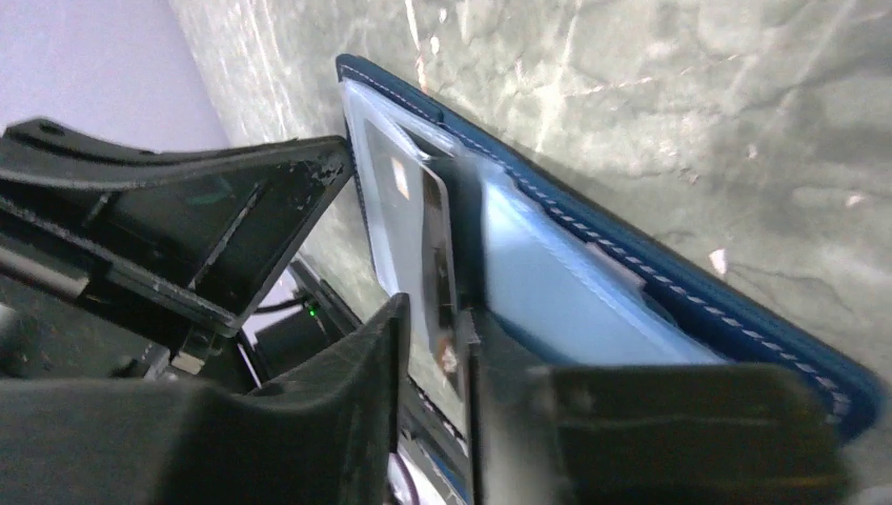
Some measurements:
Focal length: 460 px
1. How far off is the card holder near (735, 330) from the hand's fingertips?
Approx. 92 millimetres.
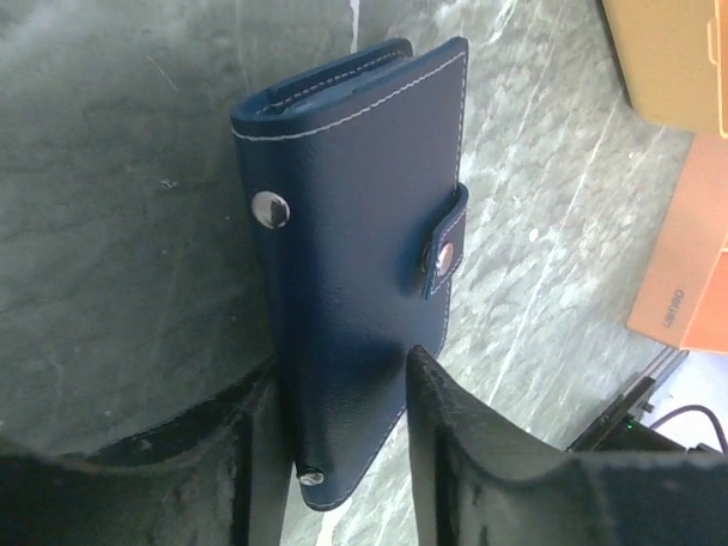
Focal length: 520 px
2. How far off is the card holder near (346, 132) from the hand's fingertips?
Approx. 75 millimetres.
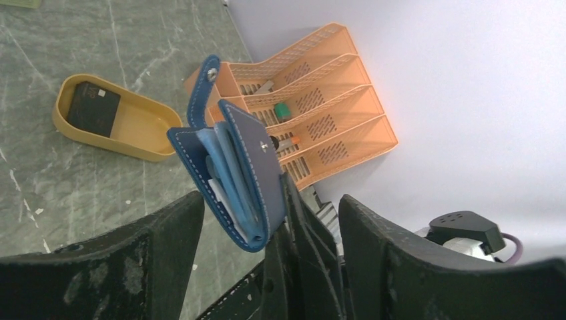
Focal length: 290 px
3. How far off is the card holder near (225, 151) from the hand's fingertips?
Approx. 32 millimetres.
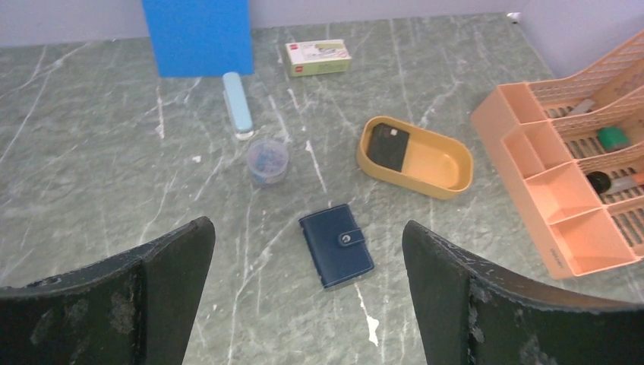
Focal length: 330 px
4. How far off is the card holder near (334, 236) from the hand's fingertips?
Approx. 330 millimetres.
